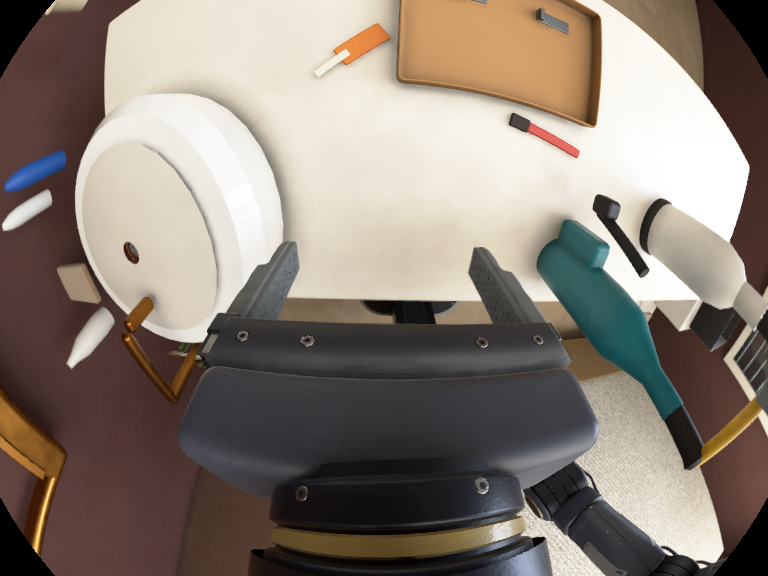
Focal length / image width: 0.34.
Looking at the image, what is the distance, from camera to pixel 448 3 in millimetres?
161

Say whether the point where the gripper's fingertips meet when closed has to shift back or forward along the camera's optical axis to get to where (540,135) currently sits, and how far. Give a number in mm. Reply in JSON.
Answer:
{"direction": "forward", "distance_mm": 86}

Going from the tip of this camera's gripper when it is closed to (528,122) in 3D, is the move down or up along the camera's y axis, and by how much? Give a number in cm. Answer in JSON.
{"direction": "up", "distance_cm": 18.0}

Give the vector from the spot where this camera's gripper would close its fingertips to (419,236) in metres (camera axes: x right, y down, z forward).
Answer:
(0.045, -0.048, 0.175)

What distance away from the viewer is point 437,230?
33.3 centimetres

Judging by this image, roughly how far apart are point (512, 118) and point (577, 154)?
11.3cm

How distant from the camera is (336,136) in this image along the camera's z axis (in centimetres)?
26.2

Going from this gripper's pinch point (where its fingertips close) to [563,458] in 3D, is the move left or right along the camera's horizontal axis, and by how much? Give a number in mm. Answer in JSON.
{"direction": "right", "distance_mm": 43}

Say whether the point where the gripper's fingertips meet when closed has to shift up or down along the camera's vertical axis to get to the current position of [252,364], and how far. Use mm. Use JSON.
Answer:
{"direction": "down", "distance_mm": 40}

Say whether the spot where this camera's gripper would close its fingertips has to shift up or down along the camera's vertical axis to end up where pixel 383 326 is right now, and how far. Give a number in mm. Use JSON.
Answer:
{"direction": "down", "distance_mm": 31}

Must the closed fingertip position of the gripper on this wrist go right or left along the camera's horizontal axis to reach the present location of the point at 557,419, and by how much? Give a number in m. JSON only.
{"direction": "right", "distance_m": 0.042}

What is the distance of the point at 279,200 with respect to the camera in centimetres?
28.1

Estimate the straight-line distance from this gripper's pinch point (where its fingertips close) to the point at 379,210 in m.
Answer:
0.172

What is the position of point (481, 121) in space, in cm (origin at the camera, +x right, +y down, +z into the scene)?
(11.4, -19.4, 25.0)

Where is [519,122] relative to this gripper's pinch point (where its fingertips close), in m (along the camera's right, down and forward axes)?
(0.161, -0.178, 0.079)

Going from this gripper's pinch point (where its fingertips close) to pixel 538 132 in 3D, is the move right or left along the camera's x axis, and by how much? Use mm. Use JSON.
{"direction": "right", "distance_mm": 190}

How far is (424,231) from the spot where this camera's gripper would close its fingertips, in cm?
18.6

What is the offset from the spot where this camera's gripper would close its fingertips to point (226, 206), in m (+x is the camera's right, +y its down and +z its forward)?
(-0.146, -0.056, 0.043)
